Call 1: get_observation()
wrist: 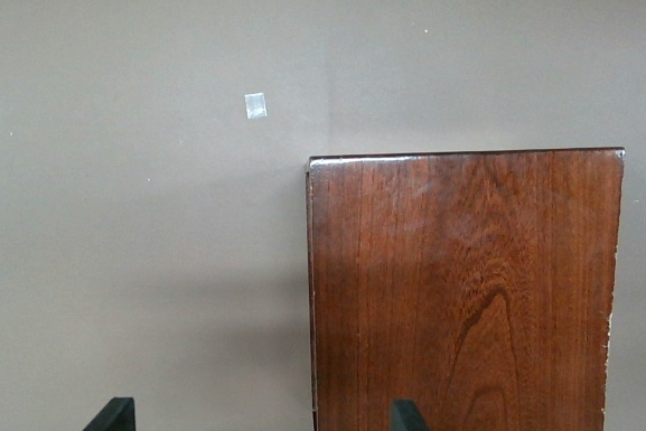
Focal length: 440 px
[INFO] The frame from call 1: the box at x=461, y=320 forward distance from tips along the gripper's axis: 20.3 cm
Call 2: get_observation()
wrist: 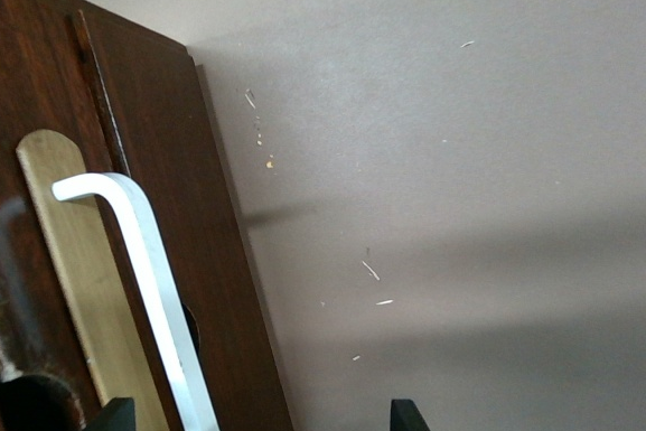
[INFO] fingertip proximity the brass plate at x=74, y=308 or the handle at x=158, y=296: The handle
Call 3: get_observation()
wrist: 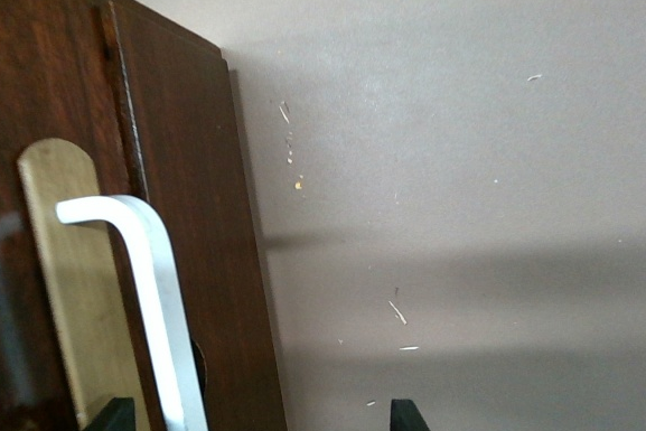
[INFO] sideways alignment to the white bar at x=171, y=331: 2.7 cm left
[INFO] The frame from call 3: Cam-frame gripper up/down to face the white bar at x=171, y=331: Up
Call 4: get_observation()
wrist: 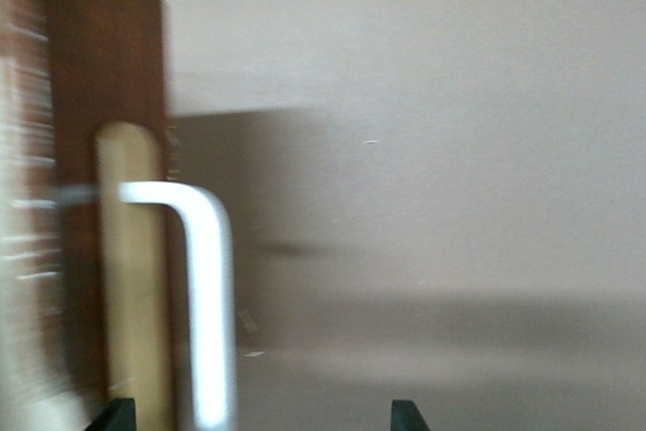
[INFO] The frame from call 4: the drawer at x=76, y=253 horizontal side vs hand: Left
